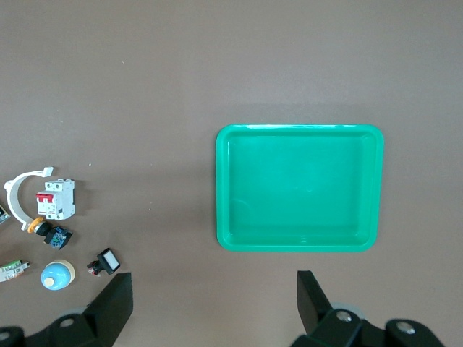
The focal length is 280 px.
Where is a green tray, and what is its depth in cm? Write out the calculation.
Location: (299, 186)
Edge pixels: (216, 187), (380, 187)
Apparent size = 380 - 216 = 164 px
True size: about 33.2 cm
Distance = focal length * true size / apparent size = 280 * 33.2 / 164 = 56.7 cm
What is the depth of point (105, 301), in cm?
11.9
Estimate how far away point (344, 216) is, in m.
0.600
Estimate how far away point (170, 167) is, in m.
0.594
